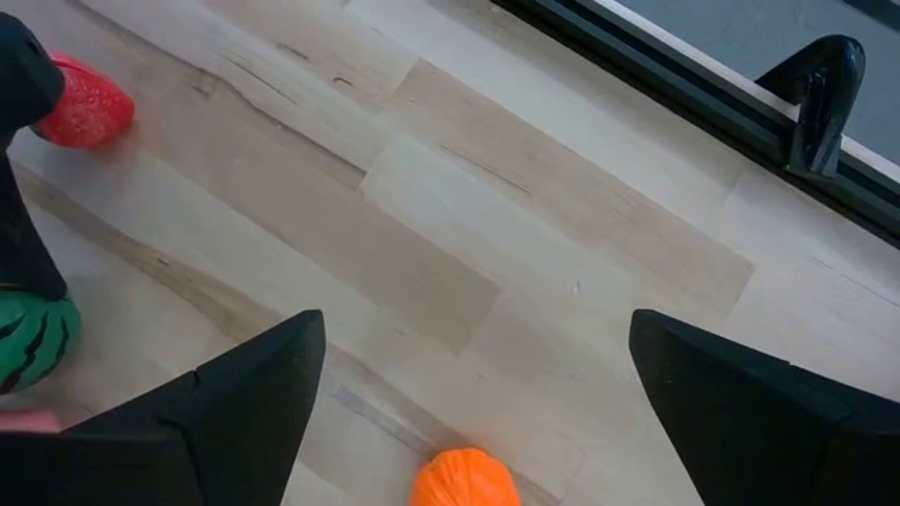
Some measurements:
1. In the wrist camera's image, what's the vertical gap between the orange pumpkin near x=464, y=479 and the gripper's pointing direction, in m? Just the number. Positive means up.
-0.112
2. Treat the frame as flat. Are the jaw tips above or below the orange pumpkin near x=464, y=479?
above
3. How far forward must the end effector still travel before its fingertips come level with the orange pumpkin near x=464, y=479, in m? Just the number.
0.060
